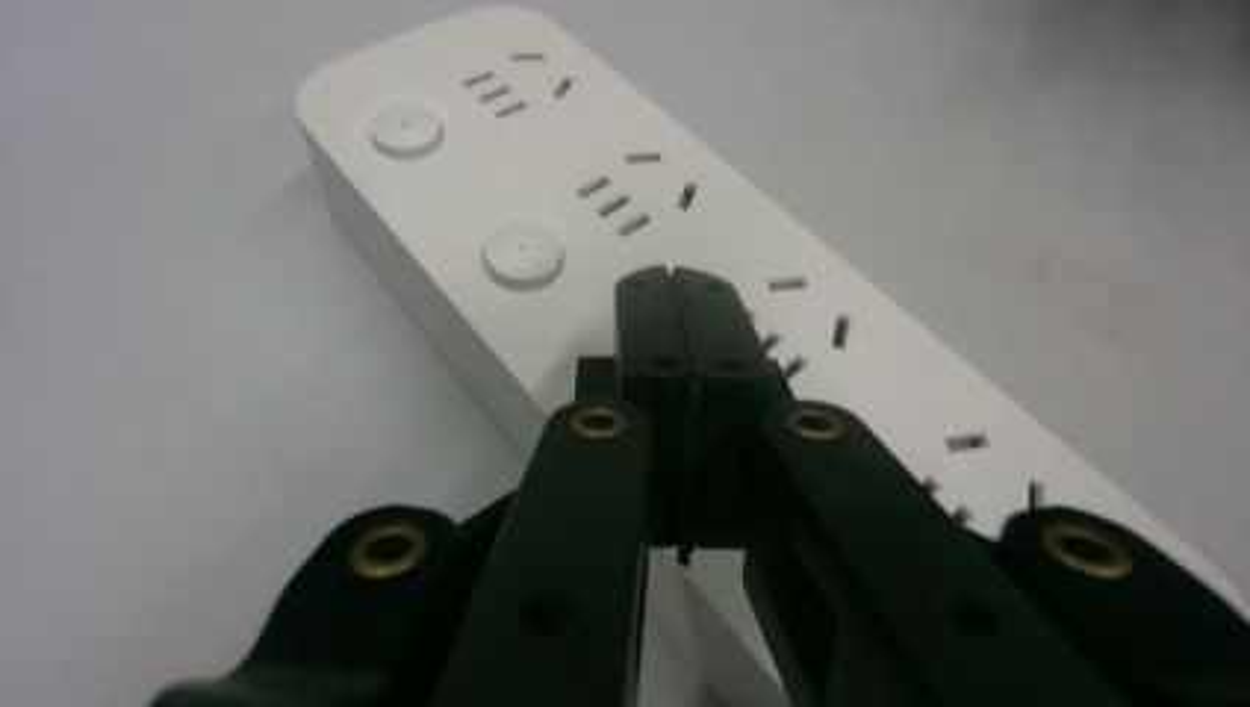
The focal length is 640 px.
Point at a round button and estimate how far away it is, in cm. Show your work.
Position in the image: (526, 254)
Endpoints: (484, 256), (561, 256)
Span in the image = 561 − 484 = 77 px
Physical span ≈ 1.4 cm
Depth = focal length × physical span / span in the image = 640 × 1.4 / 77 = 11.6 cm
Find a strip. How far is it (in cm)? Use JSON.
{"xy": [443, 222], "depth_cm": 12.4}
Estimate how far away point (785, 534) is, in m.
0.07
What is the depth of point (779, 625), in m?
0.07
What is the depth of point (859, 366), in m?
0.11
